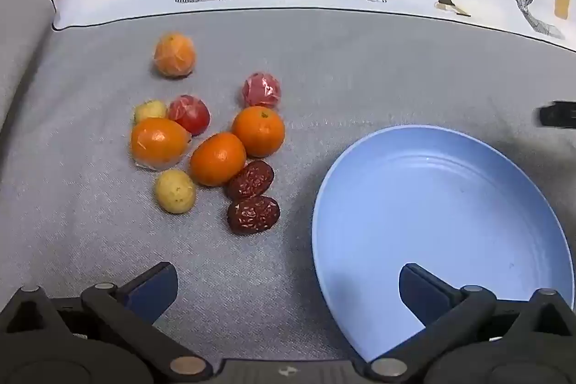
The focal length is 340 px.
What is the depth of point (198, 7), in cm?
37.3
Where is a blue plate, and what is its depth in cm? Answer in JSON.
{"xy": [432, 198], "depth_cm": 23.4}
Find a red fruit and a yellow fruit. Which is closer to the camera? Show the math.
Red fruit: pixel (186, 109), depth ≈ 23.8 cm
Yellow fruit: pixel (174, 186), depth ≈ 20.4 cm
Compare the depths: 20.4 < 23.8
Closer to the camera: yellow fruit
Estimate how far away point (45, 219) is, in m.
0.195
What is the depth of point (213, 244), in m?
0.205
